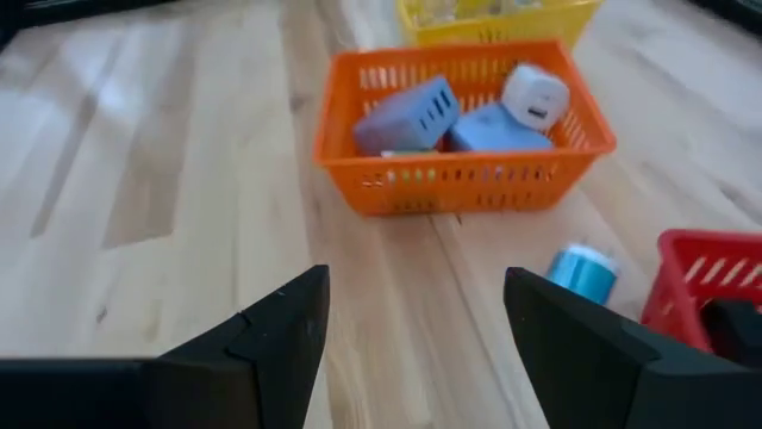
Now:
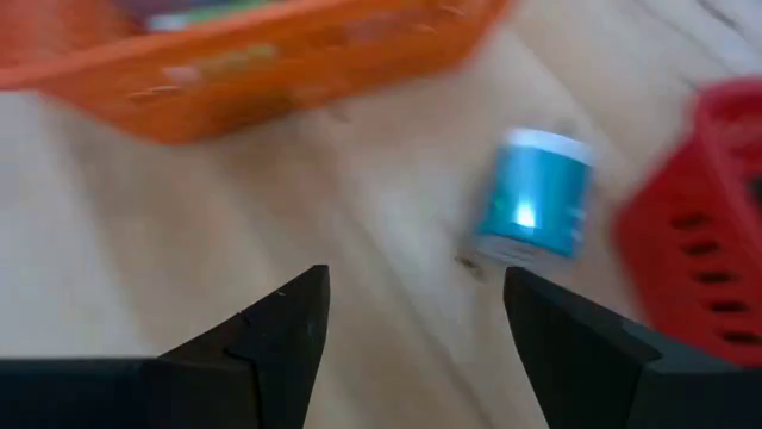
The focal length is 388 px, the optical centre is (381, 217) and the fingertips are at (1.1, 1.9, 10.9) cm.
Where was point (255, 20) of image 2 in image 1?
[432, 159]
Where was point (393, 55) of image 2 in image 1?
[499, 191]
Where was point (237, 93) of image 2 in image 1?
[409, 194]
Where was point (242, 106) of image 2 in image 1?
[408, 202]
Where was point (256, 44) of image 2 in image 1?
[428, 170]
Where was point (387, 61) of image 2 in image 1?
[495, 194]
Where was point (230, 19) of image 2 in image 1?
[418, 157]
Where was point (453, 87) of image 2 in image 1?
[532, 216]
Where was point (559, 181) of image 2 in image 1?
[589, 278]
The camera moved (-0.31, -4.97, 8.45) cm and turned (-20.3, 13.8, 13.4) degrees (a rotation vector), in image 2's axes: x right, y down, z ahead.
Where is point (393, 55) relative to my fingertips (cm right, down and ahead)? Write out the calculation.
Same point in image 1: (499, 191)
Lens distortion: small
With the camera's turn undone = (499, 191) rotated by (20.3, -13.8, -13.4) degrees = (382, 30)
Disparity in y = 30 - 55 = -25 px
Pixels from centre = 30 - 217 = -187 px
Depth = (focal length · move down - pixels from centre · move ahead) / disparity = (388 · (-4.97) - (-187) · 8.45) / (-25) = (-1928.36 - (-1580.15)) / (-25) = -348.21 / (-25) = 13.9 cm
Right of the camera = (x - centre x) · depth / focal length = (393 - 381) · 13.9 / 388 = 0.4 cm
Down from the camera = (y - centre y) · depth / focal length = (55 - 217) · 13.9 / 388 = -5.8 cm
Offset = (right, down, depth) - fingertips = (0.4, -5.8, 13.9) - (1.1, 1.9, 10.9) = (-0.7, -7.7, 3.0) cm
Between the fingers? no
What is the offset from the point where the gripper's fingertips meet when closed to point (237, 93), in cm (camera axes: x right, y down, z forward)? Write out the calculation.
Same point in image 1: (409, 194)
Lens distortion: small
With the camera's turn undone = (409, 194) rotated by (20.3, -13.8, -13.4) degrees = (289, 51)
Disparity in x = 289 - 237 = 52 px
Pixels from centre = 289 - 381 = -92 px
Depth = (focal length · move right - pixels from centre · move ahead) / disparity = (388 · (-0.31) - (-92) · 8.45) / 52 = (-120.28 - (-777.4)) / 52 = 657.12 / 52 = 12.6 cm
Right of the camera = (x - centre x) · depth / focal length = (237 - 381) · 12.6 / 388 = -4.7 cm
Down from the camera = (y - centre y) · depth / focal length = (93 - 217) · 12.6 / 388 = -4.0 cm
Offset = (right, down, depth) - fingertips = (-4.7, -4.0, 12.6) - (1.1, 1.9, 10.9) = (-5.8, -5.9, 1.7) cm
Between the fingers? no
